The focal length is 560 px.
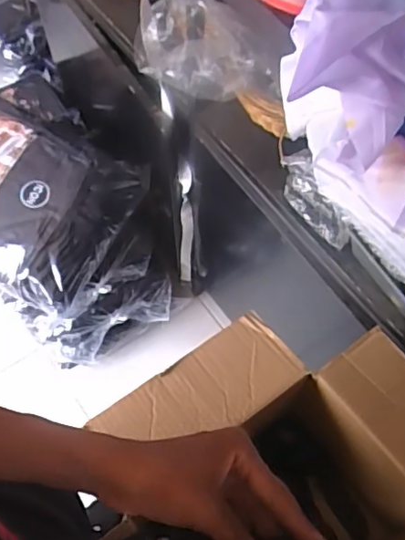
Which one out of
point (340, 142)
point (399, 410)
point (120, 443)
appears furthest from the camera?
point (399, 410)

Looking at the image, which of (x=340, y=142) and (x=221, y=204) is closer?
(x=340, y=142)

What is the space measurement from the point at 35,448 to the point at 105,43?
33.89 inches

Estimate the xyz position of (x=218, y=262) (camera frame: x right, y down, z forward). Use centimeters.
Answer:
(3.9, -1.6, 134.0)

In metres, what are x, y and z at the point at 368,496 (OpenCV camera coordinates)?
(0.228, 0.311, 0.742)

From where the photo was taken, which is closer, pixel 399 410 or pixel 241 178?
pixel 399 410

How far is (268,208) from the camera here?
0.87 meters

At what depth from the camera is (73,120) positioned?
1.31 meters

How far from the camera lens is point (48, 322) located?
1165 millimetres

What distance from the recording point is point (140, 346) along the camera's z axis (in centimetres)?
141.5

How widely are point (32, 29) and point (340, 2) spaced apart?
50.38 inches

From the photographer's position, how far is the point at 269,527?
0.37 metres

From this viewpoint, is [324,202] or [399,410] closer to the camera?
[399,410]

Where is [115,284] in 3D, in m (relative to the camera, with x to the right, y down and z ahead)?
(-0.181, 0.032, 1.182)

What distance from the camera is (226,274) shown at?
4.523ft

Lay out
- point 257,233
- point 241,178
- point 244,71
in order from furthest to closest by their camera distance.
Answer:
point 257,233, point 241,178, point 244,71

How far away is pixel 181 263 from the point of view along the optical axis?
52.28 inches

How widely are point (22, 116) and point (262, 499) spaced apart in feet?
3.01

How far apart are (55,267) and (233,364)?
1.442 feet

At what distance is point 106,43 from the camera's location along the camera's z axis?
1037 millimetres

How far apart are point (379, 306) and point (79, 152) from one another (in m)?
0.60

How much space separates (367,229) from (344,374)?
179 millimetres

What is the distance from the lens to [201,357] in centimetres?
68.8
